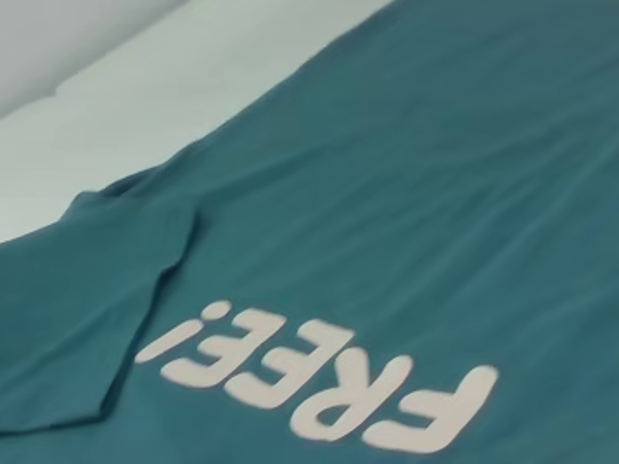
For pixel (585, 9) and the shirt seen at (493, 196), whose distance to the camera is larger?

Pixel (585, 9).

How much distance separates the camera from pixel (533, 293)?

~42.0 cm.

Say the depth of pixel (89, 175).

~74.5 cm.

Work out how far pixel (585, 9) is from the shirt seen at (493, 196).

~22.7 cm.

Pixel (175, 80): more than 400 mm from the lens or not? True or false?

True.

